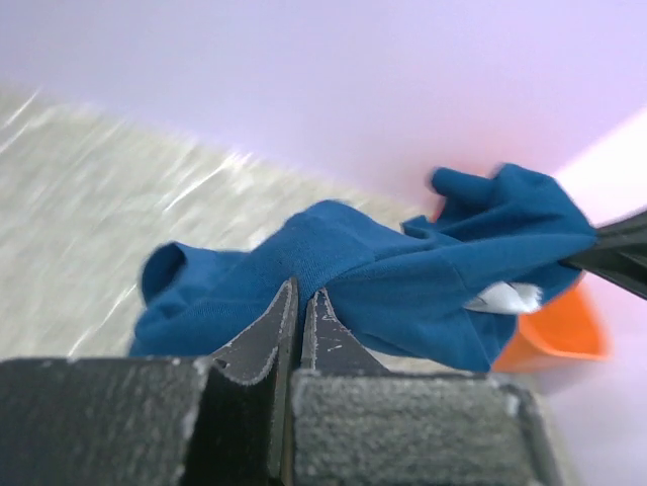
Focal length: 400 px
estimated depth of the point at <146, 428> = 0.030 m
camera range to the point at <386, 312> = 0.181 m
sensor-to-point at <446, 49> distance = 0.624 m
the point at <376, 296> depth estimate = 0.173 m
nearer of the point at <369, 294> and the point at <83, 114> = the point at <369, 294>
